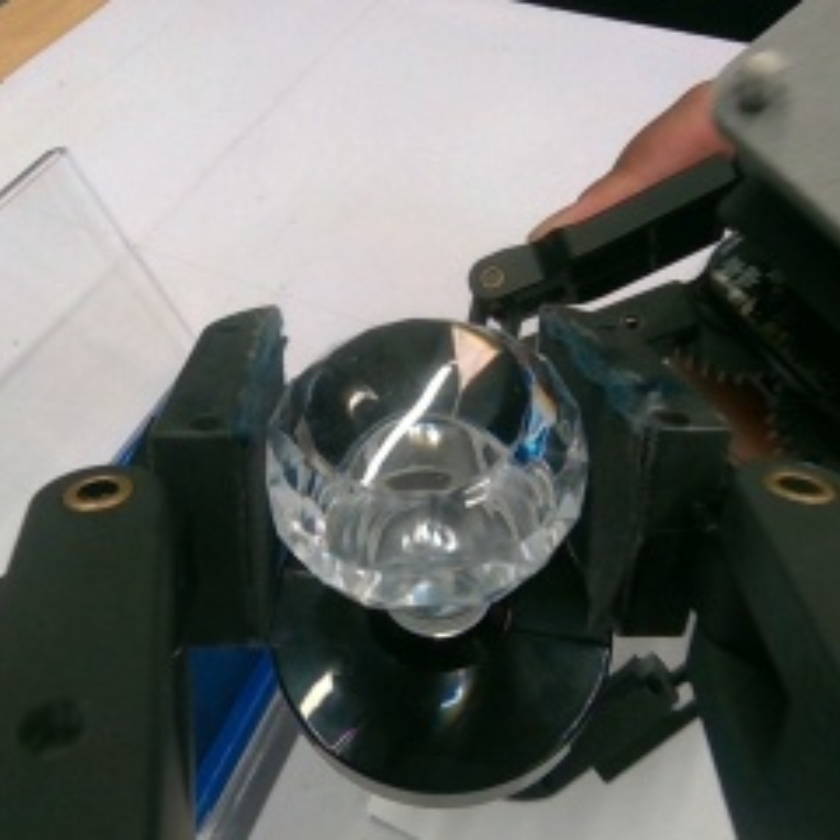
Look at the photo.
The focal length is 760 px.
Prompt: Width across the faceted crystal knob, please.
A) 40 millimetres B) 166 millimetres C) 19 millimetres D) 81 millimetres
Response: A

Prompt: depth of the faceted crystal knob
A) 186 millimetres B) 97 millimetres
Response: B

